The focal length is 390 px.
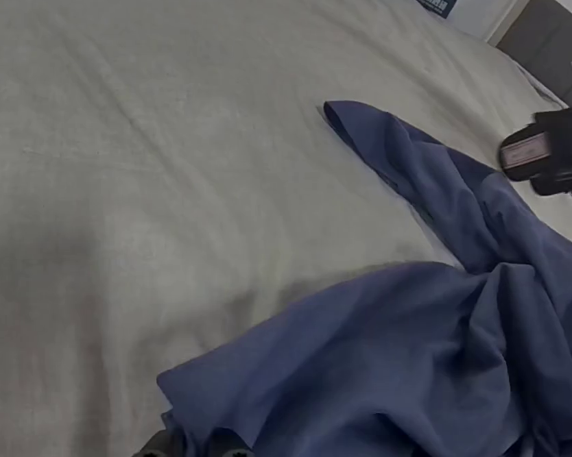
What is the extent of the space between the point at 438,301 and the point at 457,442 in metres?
0.082

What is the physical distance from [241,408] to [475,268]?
0.231 meters

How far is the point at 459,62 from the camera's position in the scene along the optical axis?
67.6 centimetres

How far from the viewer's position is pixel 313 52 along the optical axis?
0.367m

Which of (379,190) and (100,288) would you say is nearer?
(100,288)

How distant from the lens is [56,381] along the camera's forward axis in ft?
0.376

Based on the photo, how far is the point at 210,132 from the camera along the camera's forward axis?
0.225m

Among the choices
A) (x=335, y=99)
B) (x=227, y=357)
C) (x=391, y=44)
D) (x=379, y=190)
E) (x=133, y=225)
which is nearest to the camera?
(x=227, y=357)

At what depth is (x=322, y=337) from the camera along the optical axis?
0.160m

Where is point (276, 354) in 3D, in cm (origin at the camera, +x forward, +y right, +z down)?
(13.9, -0.3, 4.6)

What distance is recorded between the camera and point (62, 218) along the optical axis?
15.0 cm

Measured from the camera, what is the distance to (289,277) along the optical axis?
0.193 meters

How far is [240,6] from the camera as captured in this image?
0.367 metres

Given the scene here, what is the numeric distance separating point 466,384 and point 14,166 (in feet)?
0.828

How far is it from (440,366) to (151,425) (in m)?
0.149

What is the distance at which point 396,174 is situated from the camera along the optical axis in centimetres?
29.0

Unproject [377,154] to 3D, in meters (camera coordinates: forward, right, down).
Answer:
(0.291, 0.070, -0.055)

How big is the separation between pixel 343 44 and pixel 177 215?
33.9 centimetres

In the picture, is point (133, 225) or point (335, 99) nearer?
point (133, 225)

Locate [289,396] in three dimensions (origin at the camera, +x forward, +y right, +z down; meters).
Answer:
(0.140, 0.003, 0.063)

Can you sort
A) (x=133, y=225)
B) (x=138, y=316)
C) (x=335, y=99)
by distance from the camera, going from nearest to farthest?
(x=138, y=316) < (x=133, y=225) < (x=335, y=99)

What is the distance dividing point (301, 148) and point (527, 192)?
1.138 ft

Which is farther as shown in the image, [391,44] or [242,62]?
[391,44]
